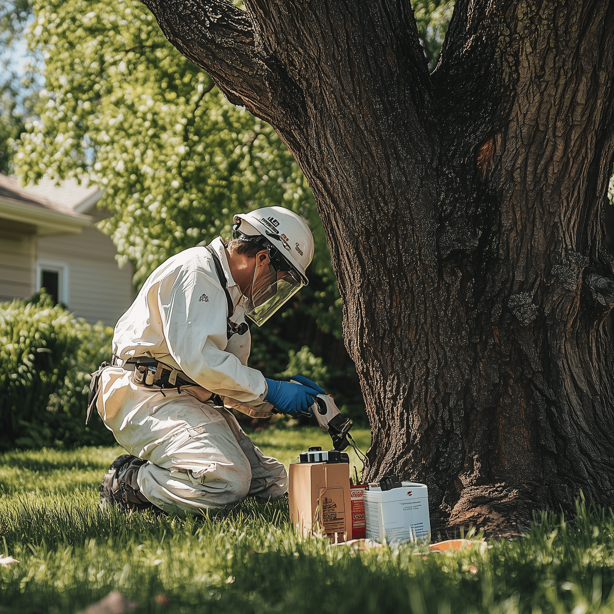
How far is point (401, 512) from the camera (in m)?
3.189
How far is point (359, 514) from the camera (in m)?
3.388
